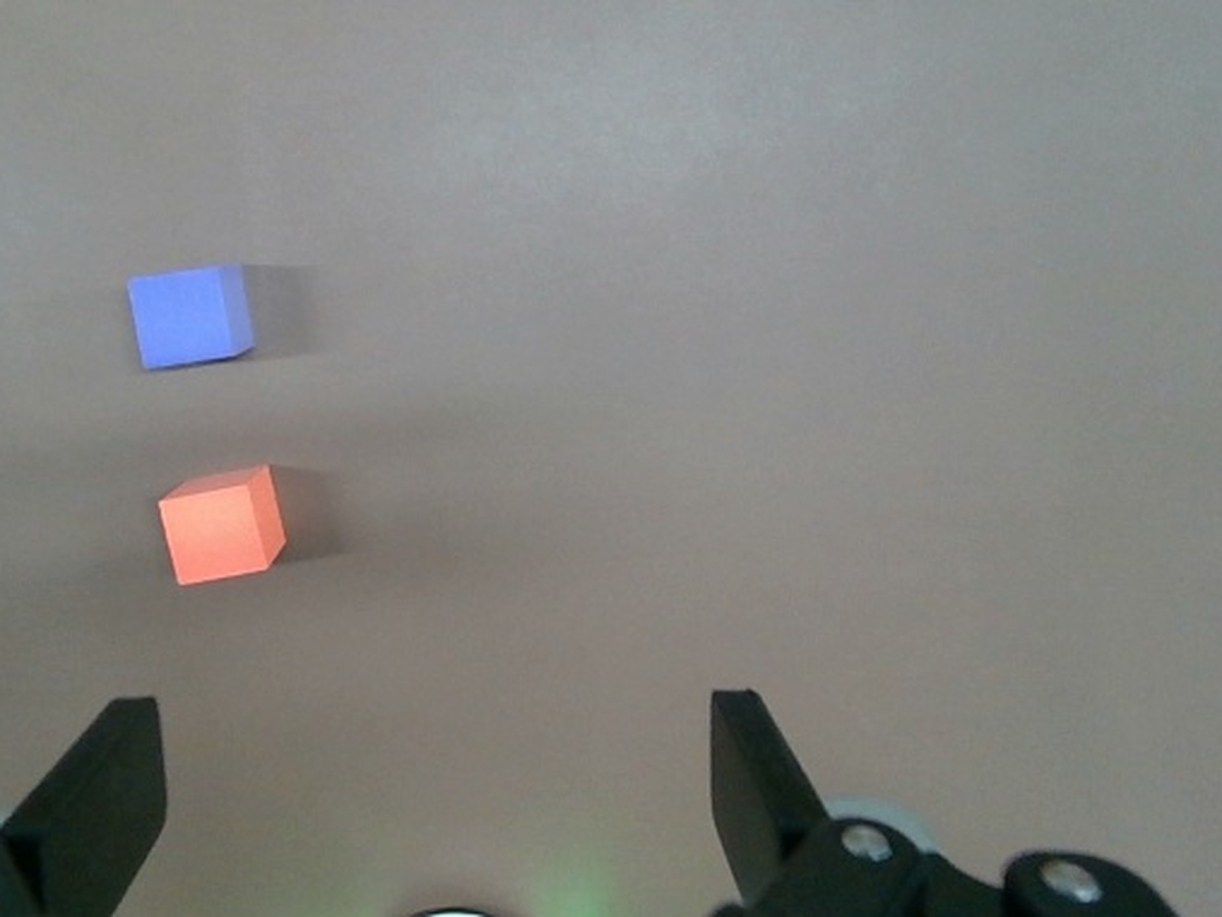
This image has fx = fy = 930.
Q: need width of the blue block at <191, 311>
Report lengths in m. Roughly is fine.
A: Just about 0.07m.
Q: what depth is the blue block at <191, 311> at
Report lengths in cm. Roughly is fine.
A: Depth: 60cm.
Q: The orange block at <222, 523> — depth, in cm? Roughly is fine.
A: Roughly 62cm from the viewpoint.
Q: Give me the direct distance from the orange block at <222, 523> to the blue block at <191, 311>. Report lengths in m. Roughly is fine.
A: 0.14m or so.
